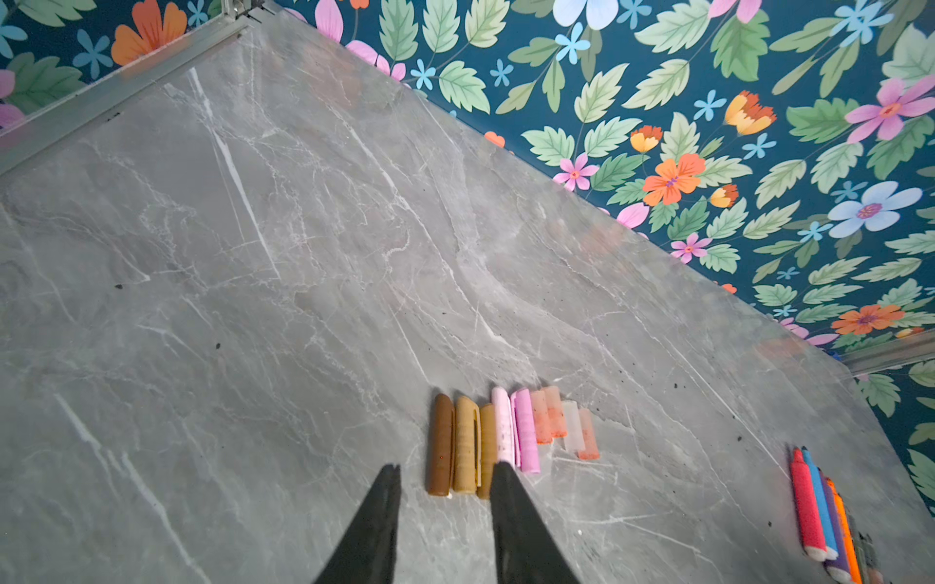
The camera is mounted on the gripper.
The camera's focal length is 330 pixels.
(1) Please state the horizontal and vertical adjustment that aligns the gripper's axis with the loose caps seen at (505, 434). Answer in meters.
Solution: 0.043 m right and 0.101 m down
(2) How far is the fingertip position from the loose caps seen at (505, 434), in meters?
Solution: 0.153 m
